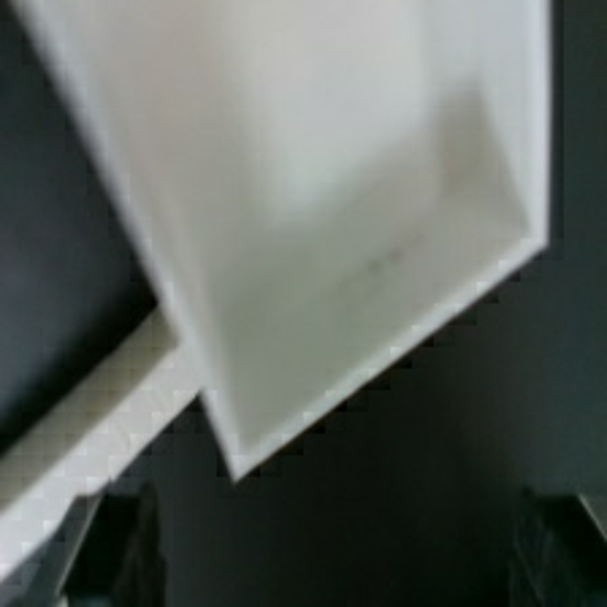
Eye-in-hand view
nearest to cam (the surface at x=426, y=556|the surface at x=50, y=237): the surface at x=50, y=237
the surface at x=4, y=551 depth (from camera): 19.5 cm
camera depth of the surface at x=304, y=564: 29.4 cm
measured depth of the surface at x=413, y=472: 30.0 cm
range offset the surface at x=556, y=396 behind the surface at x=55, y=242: 13.3 cm
